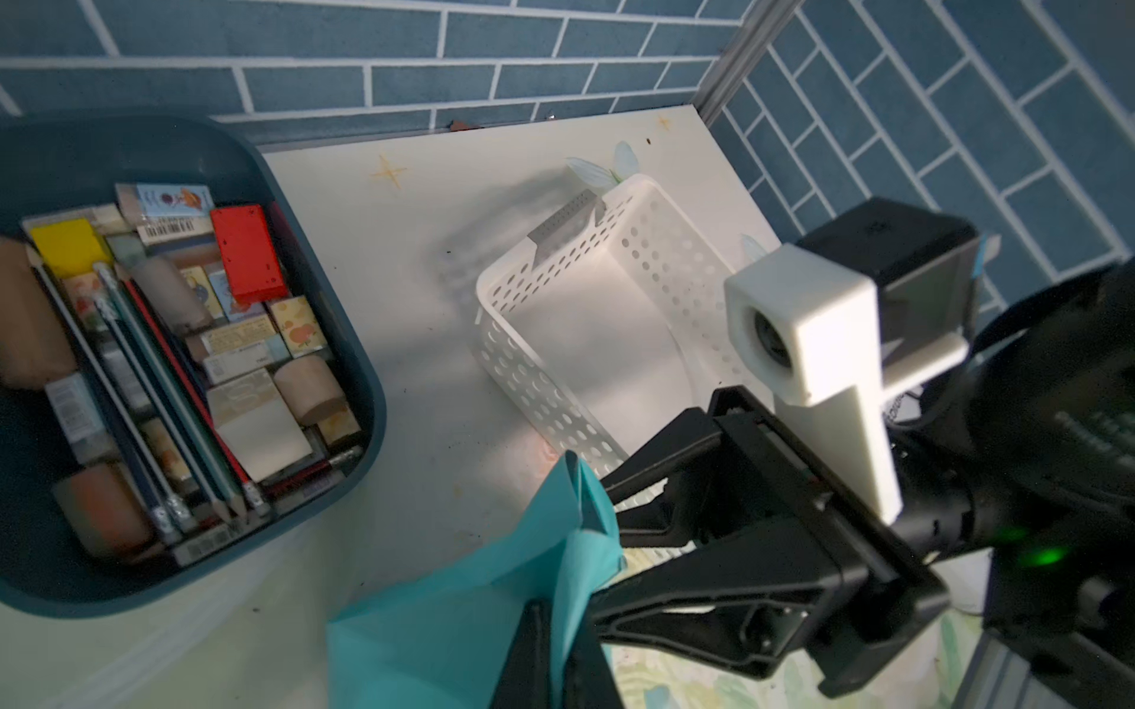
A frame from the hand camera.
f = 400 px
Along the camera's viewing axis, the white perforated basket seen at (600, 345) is 0.38 m out.
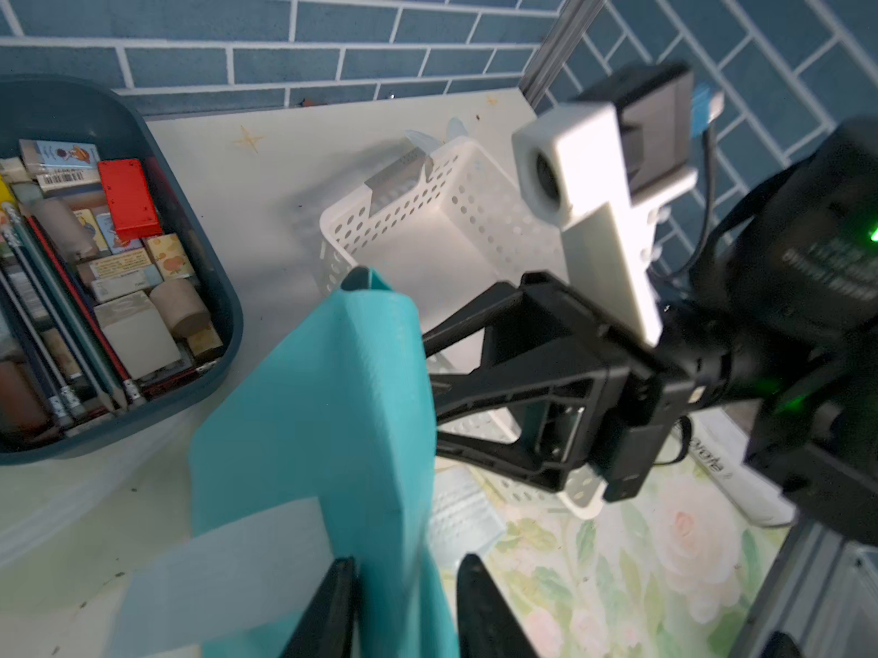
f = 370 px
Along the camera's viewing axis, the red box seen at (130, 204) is 0.28 m out.
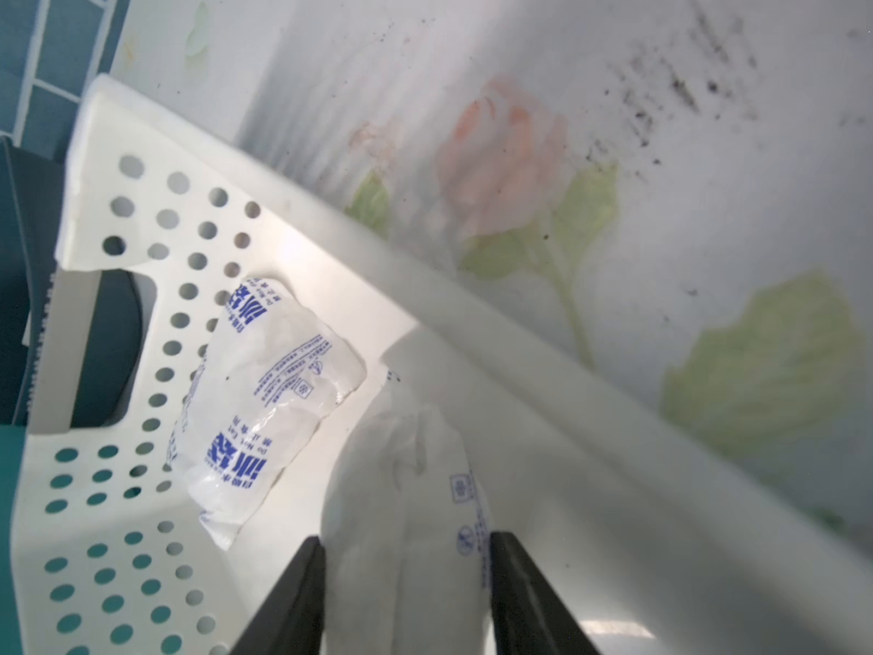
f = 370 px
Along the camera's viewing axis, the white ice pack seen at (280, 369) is 0.15 m out.
